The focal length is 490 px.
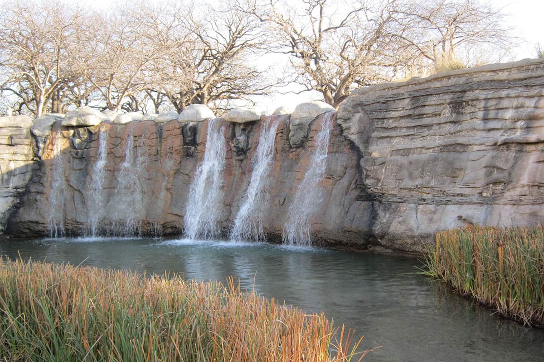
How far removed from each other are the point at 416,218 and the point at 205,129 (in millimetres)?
6931

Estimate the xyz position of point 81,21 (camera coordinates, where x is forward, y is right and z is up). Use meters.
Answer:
(21.89, -8.43, 7.10)

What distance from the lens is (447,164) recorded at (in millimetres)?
9633

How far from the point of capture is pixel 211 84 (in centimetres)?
2706

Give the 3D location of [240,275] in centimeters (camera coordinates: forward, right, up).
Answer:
(836, -53, -161)

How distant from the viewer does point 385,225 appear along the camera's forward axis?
34.0ft

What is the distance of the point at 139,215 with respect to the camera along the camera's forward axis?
47.4 ft

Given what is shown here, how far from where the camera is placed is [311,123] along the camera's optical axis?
1264 cm

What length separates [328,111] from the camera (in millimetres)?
12695

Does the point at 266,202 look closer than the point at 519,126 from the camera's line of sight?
No

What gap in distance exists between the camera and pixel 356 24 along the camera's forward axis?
25.0m

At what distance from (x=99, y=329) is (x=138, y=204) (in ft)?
38.0

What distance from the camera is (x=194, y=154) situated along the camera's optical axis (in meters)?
14.5

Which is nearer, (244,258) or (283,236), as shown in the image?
(244,258)

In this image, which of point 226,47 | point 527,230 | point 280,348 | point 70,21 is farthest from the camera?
point 226,47

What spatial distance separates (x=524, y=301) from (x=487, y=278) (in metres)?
0.59

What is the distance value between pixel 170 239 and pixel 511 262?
990 centimetres

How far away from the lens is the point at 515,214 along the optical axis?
28.0 ft

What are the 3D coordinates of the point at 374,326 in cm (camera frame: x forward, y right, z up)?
(559, 116, -165)

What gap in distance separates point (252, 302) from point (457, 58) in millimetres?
9553

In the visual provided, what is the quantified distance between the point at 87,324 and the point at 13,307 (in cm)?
100

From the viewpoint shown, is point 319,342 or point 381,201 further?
point 381,201

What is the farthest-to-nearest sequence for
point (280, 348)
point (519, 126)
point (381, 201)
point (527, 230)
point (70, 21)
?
point (70, 21)
point (381, 201)
point (519, 126)
point (527, 230)
point (280, 348)
